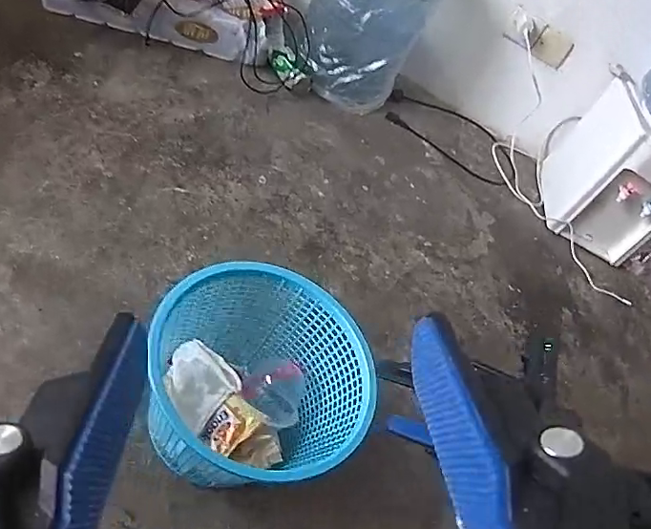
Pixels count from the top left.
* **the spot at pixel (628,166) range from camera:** 121.4 cm
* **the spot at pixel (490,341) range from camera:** 108.8 cm
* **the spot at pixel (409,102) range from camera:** 142.5 cm
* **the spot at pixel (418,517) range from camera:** 81.8 cm
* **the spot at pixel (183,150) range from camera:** 100.6 cm
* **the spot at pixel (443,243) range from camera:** 118.2 cm
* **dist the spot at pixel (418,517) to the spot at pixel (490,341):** 39.2 cm
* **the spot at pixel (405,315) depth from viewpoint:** 103.0 cm
